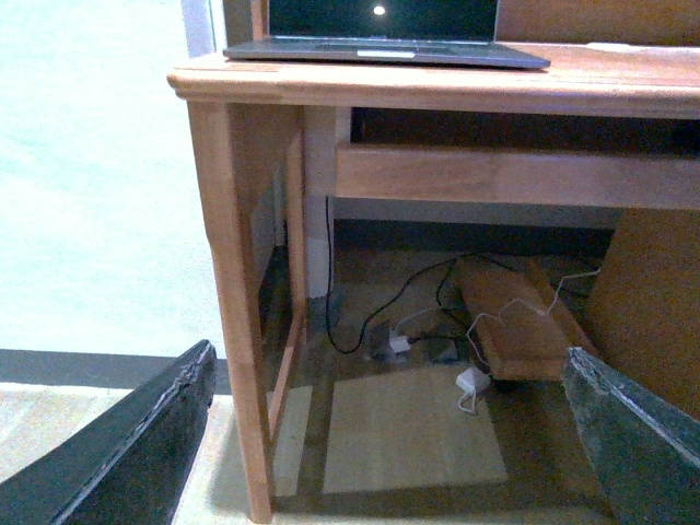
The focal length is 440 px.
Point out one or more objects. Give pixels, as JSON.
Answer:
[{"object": "low wooden board", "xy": [514, 329]}]

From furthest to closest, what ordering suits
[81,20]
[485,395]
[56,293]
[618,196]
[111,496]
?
[485,395]
[56,293]
[81,20]
[618,196]
[111,496]

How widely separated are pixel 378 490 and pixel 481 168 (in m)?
0.688

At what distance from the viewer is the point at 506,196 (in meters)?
0.403

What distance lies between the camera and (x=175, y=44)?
61.9 centimetres

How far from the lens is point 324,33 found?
57.1 centimetres

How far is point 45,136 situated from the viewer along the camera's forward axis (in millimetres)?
682

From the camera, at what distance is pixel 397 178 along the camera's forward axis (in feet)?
1.325

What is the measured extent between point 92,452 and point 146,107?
2.322 ft

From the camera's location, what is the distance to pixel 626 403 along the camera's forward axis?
0.080 meters

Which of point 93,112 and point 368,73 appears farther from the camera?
point 93,112

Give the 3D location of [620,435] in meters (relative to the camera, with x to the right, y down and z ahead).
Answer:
(0.051, 0.032, 0.082)

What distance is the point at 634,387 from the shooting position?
83 millimetres

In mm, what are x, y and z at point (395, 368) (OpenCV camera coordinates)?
(117, 254, 1115)

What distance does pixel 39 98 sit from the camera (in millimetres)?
654

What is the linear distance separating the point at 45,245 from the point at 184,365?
2.872ft

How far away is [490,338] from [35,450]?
102.7 centimetres

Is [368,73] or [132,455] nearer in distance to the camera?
[132,455]
